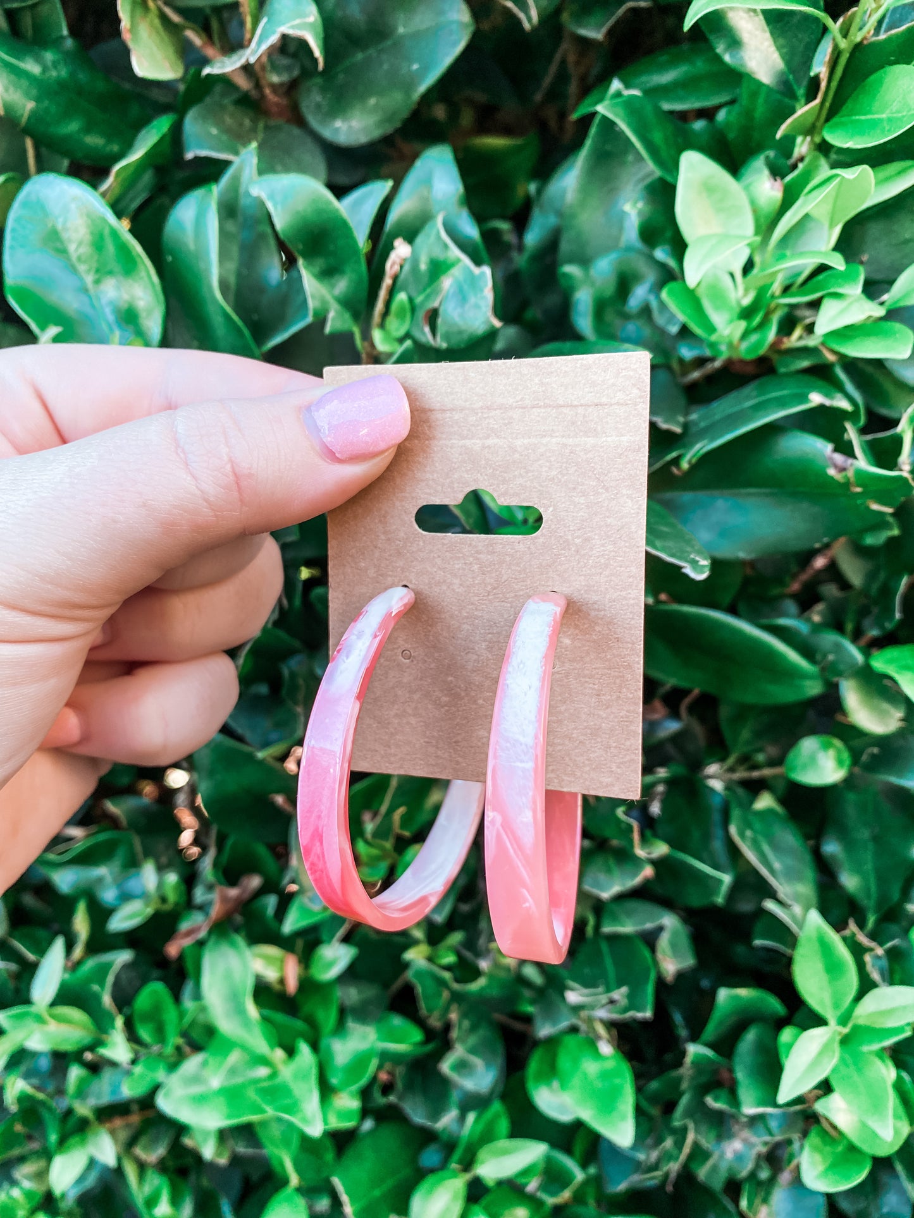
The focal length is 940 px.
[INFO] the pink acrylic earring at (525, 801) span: 2 inches
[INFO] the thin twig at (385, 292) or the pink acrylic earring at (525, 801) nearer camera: The pink acrylic earring
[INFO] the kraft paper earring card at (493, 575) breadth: 2 inches
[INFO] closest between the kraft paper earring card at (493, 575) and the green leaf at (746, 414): The kraft paper earring card
